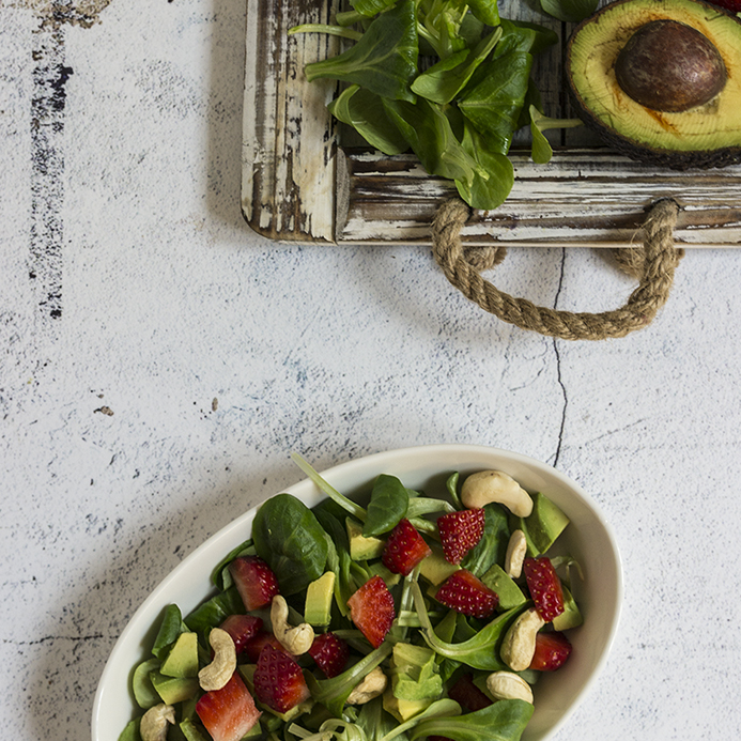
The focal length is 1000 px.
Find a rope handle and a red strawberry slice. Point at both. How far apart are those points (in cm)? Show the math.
Rope handle: pixel (562, 319), depth ≈ 34.9 cm
Red strawberry slice: pixel (228, 712), depth ≈ 34.8 cm
Offset across the image ≈ 18.0 cm
Depth offset = 34.9 − 34.8 = 0.1 cm
Straight-line distance = √(offset across the image² + depth offset²) = √(18.0² + 0.1²) = 18.0 cm
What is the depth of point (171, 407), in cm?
39.1
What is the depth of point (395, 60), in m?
0.33
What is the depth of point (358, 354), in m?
0.39
